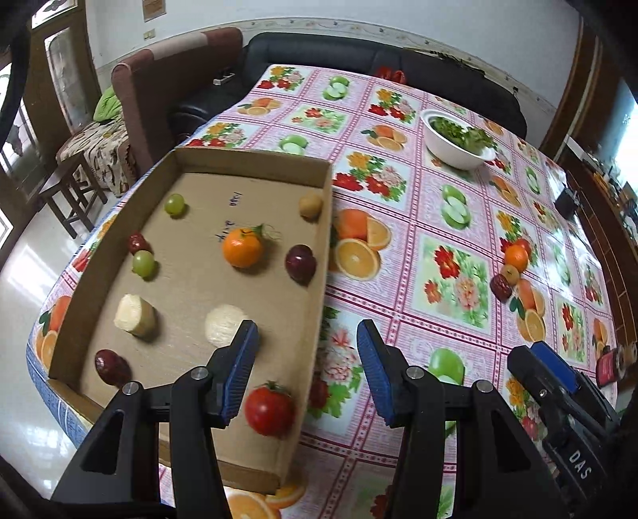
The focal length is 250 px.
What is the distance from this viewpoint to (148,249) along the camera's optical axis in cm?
21.4

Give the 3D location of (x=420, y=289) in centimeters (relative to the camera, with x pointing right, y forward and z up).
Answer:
(10.9, 21.8, -2.6)

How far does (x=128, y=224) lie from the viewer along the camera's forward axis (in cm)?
20.9

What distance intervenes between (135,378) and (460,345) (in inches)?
11.15

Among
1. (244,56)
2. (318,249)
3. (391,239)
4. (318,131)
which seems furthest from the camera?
(244,56)

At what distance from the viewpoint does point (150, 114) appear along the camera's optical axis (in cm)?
91.4

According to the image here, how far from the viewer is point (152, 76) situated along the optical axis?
0.773 m

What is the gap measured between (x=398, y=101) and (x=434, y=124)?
0.129 metres

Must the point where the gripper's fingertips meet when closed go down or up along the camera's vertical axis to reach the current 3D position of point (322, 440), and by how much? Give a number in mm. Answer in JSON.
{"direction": "down", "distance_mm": 93}

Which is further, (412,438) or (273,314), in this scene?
(273,314)

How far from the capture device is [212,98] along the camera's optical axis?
105.0 centimetres

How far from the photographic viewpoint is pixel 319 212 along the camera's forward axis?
0.814 feet

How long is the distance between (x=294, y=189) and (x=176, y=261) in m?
0.152

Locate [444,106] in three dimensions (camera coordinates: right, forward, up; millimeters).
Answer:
(307, 403, 345)

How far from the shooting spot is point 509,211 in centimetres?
29.4

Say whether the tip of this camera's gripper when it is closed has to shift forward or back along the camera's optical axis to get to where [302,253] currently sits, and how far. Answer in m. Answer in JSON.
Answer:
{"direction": "forward", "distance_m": 0.069}

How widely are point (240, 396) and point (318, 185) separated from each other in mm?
248

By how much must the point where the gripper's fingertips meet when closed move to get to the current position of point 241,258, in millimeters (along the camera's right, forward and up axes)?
(-52, 64, 37)

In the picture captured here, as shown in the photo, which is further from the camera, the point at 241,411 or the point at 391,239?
the point at 391,239

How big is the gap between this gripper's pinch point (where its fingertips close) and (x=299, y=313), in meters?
0.065

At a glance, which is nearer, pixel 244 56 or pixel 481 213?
pixel 481 213

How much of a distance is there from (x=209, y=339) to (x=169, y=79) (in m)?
1.414

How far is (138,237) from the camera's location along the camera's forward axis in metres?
0.200

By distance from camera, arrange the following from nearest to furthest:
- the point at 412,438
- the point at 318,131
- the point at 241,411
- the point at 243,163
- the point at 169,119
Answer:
the point at 412,438
the point at 241,411
the point at 243,163
the point at 318,131
the point at 169,119

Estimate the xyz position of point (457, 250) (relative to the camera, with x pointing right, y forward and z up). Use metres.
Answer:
(0.175, 0.247, 0.013)

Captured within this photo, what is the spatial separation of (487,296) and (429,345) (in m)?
0.102

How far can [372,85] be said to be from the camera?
417 millimetres
